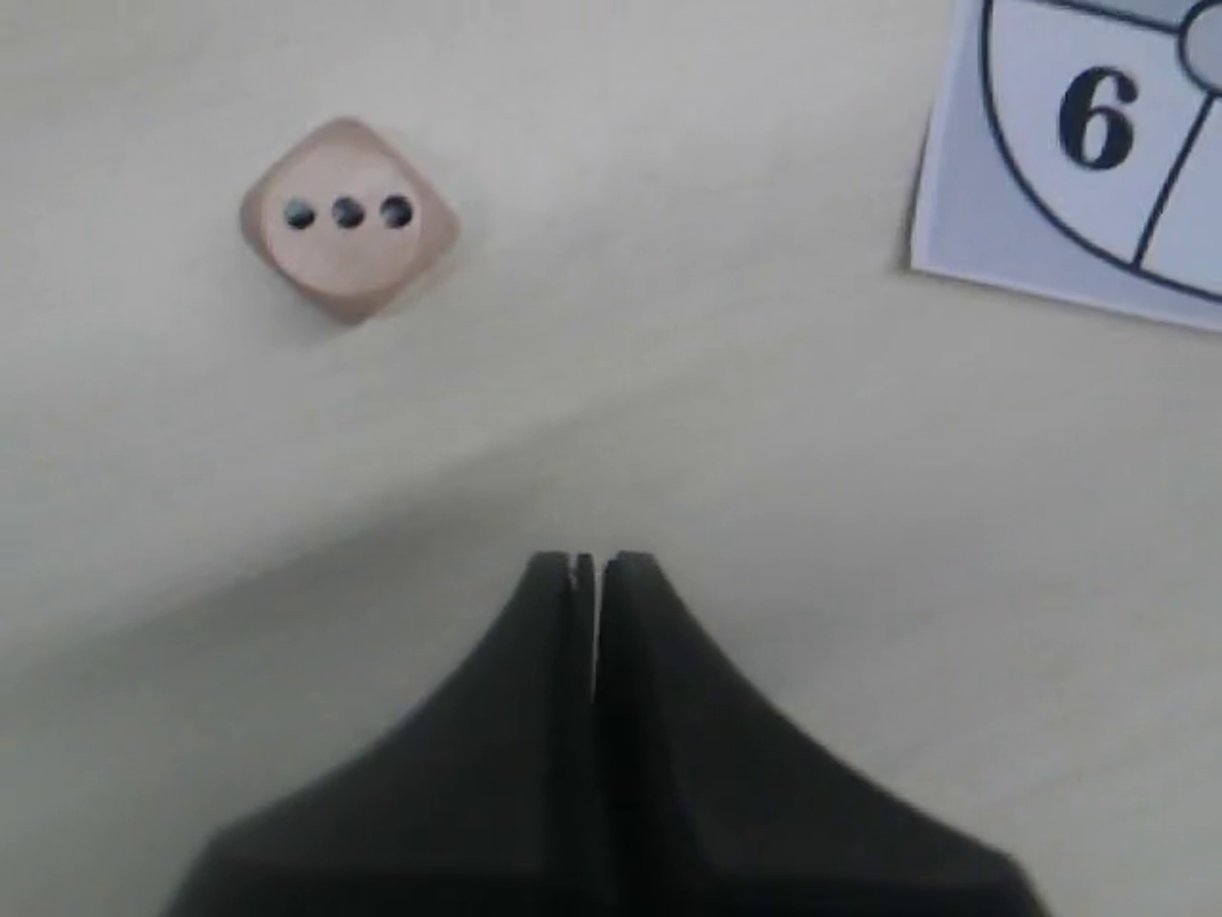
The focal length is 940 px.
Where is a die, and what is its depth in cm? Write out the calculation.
Position in the image: (346, 218)
Edge pixels: (282, 156), (409, 283)
Size in pixels = √((409 - 282)² + (283 - 156)²) = 180 px
Actual size ≈ 3.0 cm
Depth = focal length × actual size / size in pixels = 940 × 3.0 / 180 = 15.7 cm
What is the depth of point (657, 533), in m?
0.205
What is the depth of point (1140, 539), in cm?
22.3
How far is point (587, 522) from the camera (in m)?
0.203
